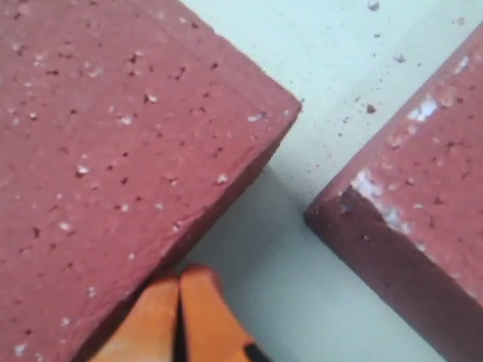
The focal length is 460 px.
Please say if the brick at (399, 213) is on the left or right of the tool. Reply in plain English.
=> Going by the photo, right.
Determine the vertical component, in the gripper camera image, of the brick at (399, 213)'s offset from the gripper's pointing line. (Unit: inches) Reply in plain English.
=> Just 1.0 inches up.
